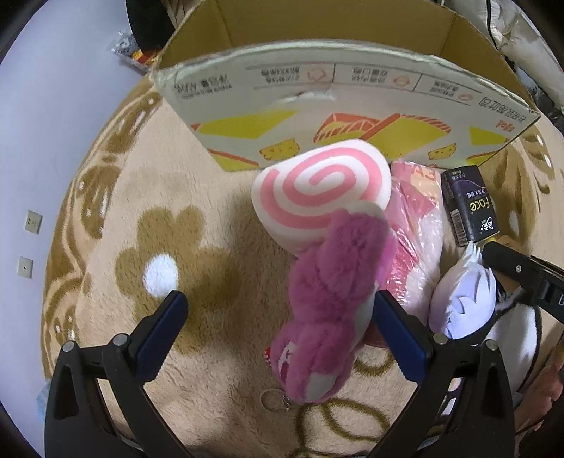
Quick one: depth of the surface at (364, 181), in cm? 10.5
farther from camera: the surface at (105, 288) or the surface at (367, 272)? surface at (105, 288)
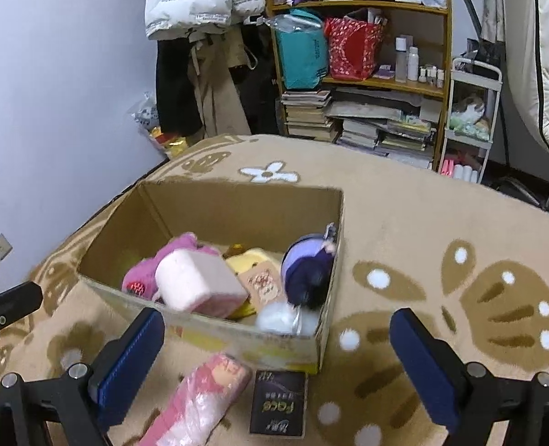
Quick one: depth of the surface at (466, 131), in cm? 80.5
farther from camera: the surface at (421, 389) or the surface at (375, 25)? surface at (375, 25)
